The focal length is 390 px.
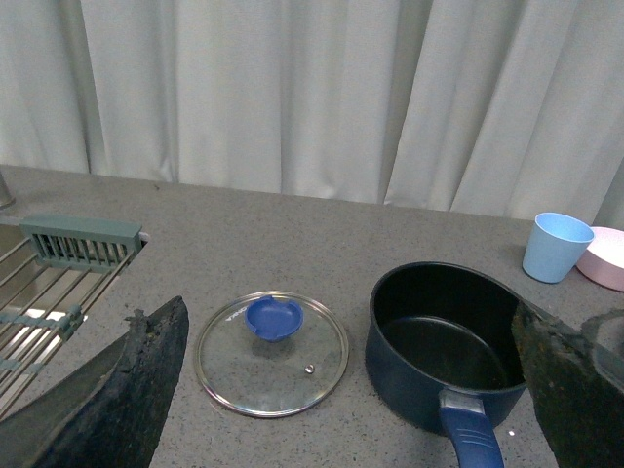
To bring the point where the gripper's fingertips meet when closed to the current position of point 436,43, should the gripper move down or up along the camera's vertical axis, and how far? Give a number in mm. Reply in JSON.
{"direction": "up", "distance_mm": 305}

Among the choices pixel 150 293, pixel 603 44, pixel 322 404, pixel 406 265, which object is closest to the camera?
pixel 322 404

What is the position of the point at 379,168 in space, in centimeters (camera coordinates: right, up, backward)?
(12.1, 12.8, -68.9)

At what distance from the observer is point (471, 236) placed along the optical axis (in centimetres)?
66.1

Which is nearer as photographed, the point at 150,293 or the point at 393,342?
the point at 393,342

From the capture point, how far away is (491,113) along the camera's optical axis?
0.61m

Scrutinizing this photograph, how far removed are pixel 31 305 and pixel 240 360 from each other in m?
0.35

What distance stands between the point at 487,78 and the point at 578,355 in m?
0.64

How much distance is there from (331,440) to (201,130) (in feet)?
1.82

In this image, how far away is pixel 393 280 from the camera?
1.403ft

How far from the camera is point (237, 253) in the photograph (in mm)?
579

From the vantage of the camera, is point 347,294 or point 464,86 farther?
point 464,86

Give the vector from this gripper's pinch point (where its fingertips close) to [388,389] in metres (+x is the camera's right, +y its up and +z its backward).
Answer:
(0.062, -0.122, -0.264)

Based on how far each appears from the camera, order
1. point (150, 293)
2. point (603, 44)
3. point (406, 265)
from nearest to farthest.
point (406, 265) → point (150, 293) → point (603, 44)

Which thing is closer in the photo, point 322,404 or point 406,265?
point 322,404

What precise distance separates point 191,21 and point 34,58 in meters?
0.29

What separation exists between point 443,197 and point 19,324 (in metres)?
0.69

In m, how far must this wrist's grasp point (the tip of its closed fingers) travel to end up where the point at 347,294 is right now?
0.42

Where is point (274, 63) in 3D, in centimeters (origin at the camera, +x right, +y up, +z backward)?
(-5.9, 28.0, -61.4)

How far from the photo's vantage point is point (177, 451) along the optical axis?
1.086 ft

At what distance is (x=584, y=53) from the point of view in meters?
0.57

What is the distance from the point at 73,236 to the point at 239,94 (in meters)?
0.35

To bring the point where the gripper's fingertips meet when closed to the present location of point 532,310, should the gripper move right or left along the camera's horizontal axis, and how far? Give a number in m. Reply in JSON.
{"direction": "right", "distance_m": 0.043}

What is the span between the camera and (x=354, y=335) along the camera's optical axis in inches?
18.00

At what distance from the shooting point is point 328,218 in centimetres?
68.0

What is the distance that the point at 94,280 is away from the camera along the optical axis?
609 mm

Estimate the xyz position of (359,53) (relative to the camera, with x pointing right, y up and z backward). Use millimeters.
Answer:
(73, 285, -589)
